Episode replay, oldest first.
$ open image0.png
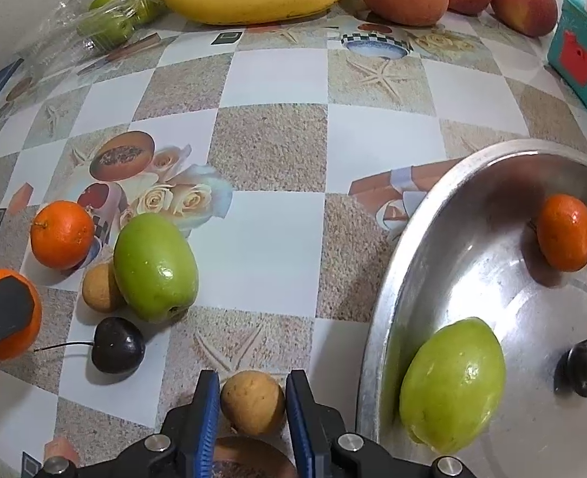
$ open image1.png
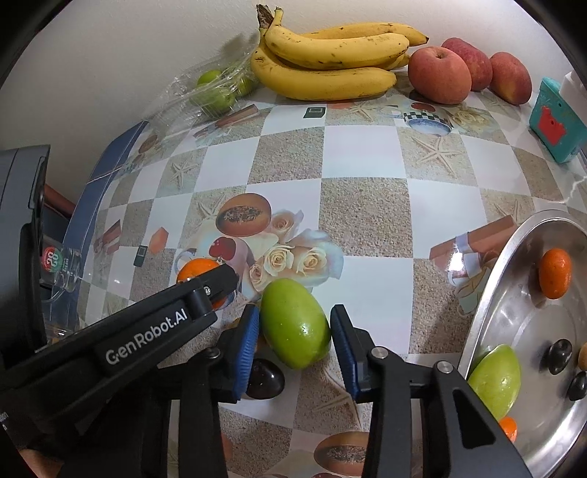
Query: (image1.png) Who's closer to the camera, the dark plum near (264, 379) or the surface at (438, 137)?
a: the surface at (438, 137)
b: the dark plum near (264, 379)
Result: b
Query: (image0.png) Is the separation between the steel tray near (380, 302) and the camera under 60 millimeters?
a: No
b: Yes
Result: a
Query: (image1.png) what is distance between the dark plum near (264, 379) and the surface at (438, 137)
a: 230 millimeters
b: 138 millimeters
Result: a
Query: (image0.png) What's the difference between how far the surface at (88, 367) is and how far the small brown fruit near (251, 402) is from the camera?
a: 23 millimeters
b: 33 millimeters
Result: b
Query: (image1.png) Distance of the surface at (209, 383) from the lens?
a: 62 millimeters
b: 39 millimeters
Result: a
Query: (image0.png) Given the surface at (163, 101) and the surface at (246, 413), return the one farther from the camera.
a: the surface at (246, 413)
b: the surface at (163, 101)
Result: b
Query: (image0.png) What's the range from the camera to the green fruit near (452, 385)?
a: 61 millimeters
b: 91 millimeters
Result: b
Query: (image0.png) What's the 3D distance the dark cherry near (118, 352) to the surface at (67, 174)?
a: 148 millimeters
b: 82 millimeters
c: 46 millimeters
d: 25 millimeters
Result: a
